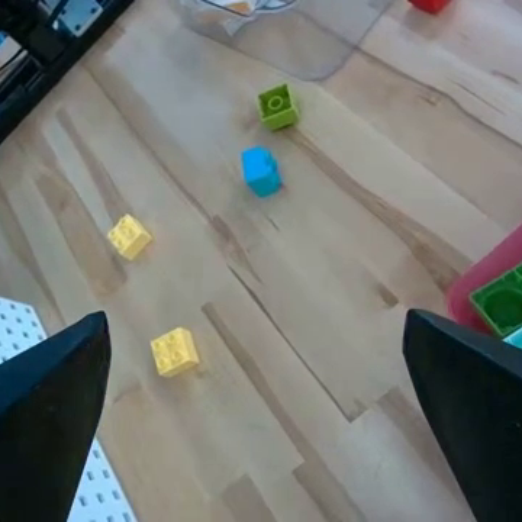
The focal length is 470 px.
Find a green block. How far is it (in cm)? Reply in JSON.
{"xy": [279, 113], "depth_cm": 42.9}
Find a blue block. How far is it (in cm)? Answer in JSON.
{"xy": [260, 166], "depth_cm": 40.9}
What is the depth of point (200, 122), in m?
0.499
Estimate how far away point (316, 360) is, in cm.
36.7
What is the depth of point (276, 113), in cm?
43.5
